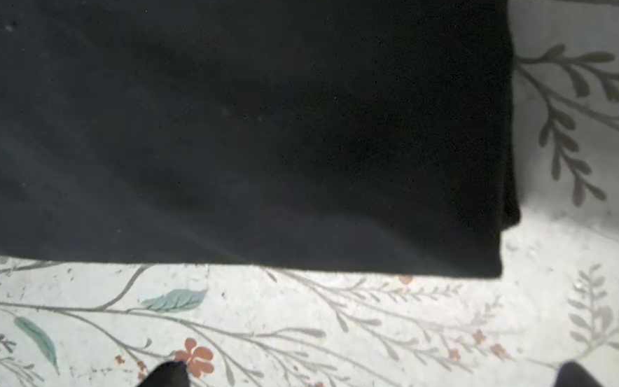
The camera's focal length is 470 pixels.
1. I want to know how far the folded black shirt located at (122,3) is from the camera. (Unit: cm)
11.7 centimeters
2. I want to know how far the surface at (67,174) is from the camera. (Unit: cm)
15.2 centimeters
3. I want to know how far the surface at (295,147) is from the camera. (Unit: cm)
12.5 centimeters
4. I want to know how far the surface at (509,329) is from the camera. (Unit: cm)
13.8 centimeters
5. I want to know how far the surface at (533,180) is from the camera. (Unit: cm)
11.9 centimeters
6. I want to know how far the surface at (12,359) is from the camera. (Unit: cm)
22.5 centimeters
